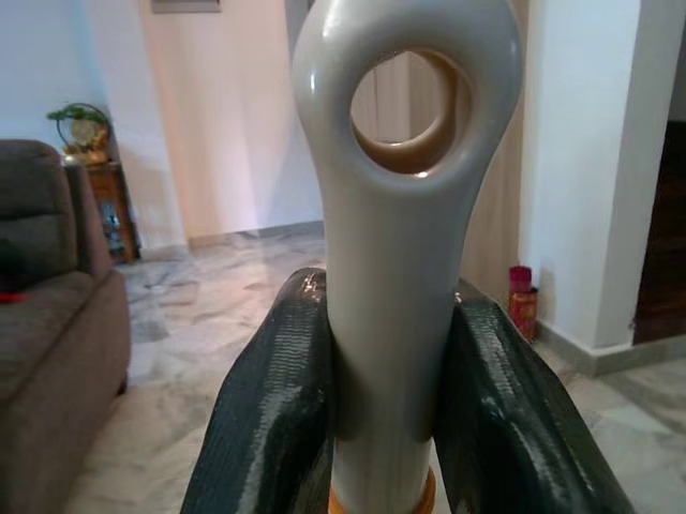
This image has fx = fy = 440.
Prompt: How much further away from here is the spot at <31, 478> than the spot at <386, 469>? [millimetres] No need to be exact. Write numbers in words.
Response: seven hundred eighty-six millimetres

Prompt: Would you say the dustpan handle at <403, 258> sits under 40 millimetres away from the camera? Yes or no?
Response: no

